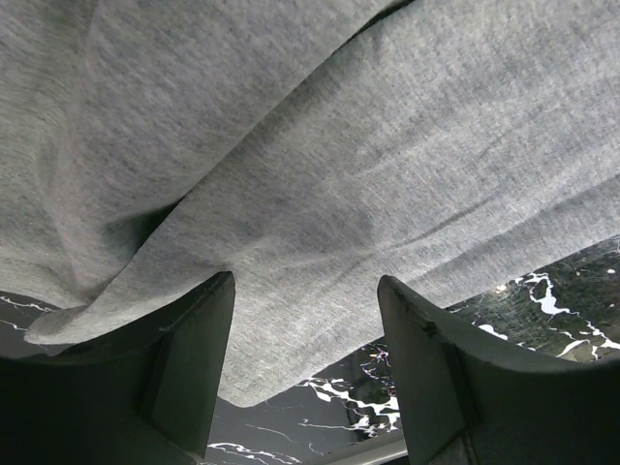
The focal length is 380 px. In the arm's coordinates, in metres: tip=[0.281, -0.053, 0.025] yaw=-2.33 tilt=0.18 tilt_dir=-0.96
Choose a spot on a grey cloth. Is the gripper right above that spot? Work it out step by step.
Grey cloth: at (195, 140)
Going straight down, the gripper lands at: (305, 263)
Gap right in the picture: about -0.026 m
Gap up in the picture: about 0.071 m
Picture right, in the arm's axes = (cos(yaw), sin(yaw)) = (cos(-2.33), sin(-2.33)) = (-0.688, -0.725)
Picture up, in the arm's axes = (-sin(yaw), cos(yaw)) = (0.725, -0.688)
Move = gap right * picture right + gap up * picture up = -0.026 * (-0.688, -0.725) + 0.071 * (0.725, -0.688) = (0.069, -0.030) m
New position = tip + move = (0.281, -0.053) + (0.069, -0.030) = (0.350, -0.083) m
Length of the move = sqrt(0.069^2 + (-0.030)^2) = 0.075 m
Lined up (within 0.02 m)? 0.075 >= 0.02, so no
